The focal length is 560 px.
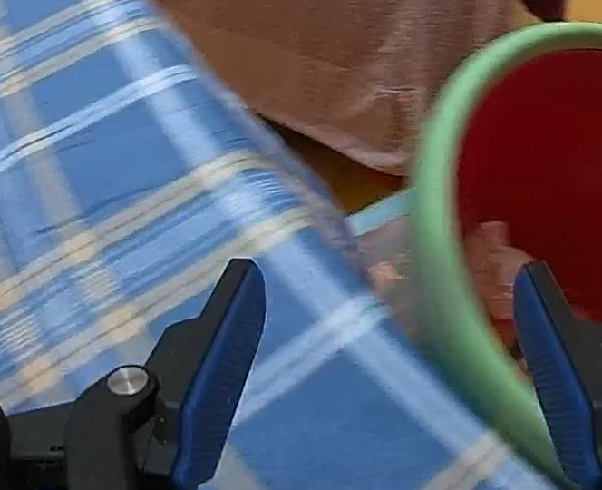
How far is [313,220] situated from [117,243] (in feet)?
0.262

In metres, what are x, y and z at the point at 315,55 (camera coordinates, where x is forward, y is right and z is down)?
(0.666, 0.016, -0.233)

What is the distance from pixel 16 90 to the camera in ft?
0.844

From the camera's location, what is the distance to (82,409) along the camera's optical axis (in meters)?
0.079

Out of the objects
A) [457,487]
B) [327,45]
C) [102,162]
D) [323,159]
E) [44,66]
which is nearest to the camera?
[457,487]

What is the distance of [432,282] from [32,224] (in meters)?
0.163

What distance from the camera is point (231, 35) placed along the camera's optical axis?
2.276 feet

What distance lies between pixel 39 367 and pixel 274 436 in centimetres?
8.9

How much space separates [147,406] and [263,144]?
21.1cm

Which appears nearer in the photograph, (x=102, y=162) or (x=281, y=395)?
(x=281, y=395)

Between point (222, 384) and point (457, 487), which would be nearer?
point (222, 384)

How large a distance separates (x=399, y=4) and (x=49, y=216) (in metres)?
0.484

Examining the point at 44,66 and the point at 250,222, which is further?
the point at 44,66

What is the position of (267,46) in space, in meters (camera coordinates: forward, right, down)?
(0.686, -0.048, -0.251)

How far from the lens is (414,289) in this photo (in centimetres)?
20.1

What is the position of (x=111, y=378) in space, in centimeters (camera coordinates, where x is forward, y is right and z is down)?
(8.6, -3.1, 2.3)

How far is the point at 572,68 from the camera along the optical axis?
0.255 metres

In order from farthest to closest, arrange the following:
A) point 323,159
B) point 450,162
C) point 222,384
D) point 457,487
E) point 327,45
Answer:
point 323,159, point 327,45, point 450,162, point 457,487, point 222,384

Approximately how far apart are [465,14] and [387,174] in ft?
0.899

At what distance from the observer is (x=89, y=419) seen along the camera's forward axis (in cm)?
7.7

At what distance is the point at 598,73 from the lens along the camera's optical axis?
0.849ft

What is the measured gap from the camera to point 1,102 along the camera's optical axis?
0.254 m

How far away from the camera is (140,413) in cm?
8.1
